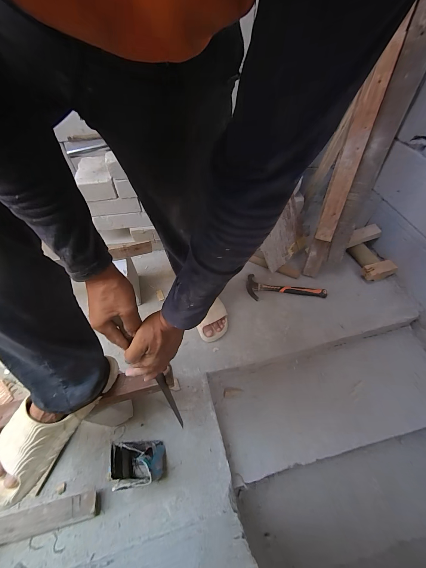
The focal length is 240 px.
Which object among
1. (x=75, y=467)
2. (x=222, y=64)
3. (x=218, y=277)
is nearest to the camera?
(x=218, y=277)

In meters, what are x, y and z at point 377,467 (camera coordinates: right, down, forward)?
(0.606, 0.673, 0.866)

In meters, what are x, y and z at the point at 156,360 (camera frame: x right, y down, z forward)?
(-0.095, 0.129, 0.399)

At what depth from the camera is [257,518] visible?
798 mm

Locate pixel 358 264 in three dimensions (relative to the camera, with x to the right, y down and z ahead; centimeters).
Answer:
(67.8, -9.0, 109.9)

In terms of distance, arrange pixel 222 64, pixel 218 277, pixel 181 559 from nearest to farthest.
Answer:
pixel 218 277 → pixel 222 64 → pixel 181 559

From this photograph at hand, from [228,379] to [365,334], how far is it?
62.5cm

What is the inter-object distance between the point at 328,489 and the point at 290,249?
93.5 cm

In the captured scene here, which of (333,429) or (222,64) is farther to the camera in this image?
(333,429)

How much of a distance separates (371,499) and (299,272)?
2.836 ft

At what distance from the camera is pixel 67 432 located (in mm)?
476

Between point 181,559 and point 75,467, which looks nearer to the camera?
point 181,559

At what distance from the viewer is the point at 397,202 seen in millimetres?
1001

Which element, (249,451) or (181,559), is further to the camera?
(249,451)

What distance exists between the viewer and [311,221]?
47.30 inches

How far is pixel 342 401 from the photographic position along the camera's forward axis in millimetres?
885

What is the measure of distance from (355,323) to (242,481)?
0.691 meters

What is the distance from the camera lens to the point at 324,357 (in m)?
0.944

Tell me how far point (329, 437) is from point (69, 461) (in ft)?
2.719

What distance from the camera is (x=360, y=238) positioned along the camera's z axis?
1.099 m

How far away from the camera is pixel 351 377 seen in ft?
3.056

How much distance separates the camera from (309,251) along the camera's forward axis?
1.031 meters

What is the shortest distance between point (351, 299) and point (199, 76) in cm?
96.4
